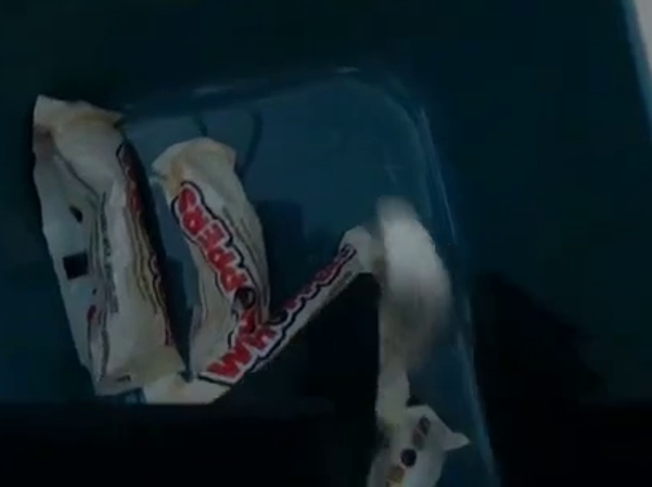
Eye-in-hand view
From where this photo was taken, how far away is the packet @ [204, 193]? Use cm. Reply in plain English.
The estimated depth of the packet @ [204, 193] from the camera is 13.5cm.
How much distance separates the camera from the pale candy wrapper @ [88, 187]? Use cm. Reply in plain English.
Looking through the camera, the pale candy wrapper @ [88, 187] is about 13.0cm away.
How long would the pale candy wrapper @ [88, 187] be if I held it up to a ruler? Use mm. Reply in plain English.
Physically, the pale candy wrapper @ [88, 187] is about 74mm in length.
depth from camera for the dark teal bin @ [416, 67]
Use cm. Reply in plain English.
Looking through the camera, the dark teal bin @ [416, 67] is about 15.7cm away.
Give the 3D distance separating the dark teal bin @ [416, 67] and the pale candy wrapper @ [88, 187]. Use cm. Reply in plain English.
The distance from the dark teal bin @ [416, 67] to the pale candy wrapper @ [88, 187] is 9.7cm.
